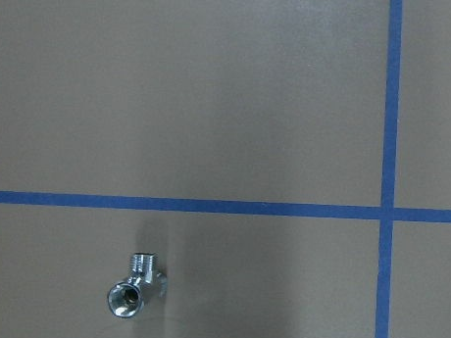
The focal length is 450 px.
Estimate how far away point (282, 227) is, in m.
0.36
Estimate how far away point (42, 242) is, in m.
0.37
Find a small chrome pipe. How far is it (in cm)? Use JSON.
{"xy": [130, 294], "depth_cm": 32.2}
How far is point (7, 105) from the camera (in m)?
0.38
